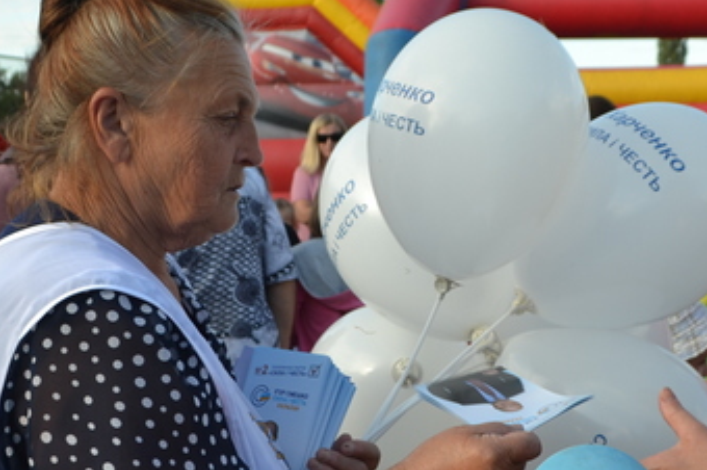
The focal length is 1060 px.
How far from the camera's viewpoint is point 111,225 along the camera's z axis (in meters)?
1.31

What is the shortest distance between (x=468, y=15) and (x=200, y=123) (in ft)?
3.66

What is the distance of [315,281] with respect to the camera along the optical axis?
4.22m

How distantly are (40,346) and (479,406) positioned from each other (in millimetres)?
828

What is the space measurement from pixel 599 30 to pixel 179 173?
983cm

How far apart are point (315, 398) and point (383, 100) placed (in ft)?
2.65

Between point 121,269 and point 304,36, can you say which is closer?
point 121,269

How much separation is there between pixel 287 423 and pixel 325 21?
35.6 feet

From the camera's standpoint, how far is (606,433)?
2121 millimetres

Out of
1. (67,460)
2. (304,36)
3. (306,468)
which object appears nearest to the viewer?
(67,460)

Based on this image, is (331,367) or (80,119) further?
(331,367)

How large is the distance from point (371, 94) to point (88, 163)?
29.5 ft

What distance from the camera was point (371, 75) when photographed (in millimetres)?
10147

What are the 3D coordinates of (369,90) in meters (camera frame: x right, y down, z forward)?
(0.16, -1.38, 10.25)

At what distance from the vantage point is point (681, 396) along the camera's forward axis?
2.18 meters

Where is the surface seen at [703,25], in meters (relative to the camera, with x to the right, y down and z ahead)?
(3.53, -2.10, 10.55)

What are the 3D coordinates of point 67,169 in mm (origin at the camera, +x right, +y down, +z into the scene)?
(-346, -79, 1324)

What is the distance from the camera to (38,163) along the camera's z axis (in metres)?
1.37

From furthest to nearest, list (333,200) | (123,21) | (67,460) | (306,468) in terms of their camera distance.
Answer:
(333,200), (306,468), (123,21), (67,460)

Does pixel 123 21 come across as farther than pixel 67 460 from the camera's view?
Yes

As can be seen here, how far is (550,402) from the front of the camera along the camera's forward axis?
5.68 feet

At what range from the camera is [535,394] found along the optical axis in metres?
1.82

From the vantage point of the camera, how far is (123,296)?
1.08m
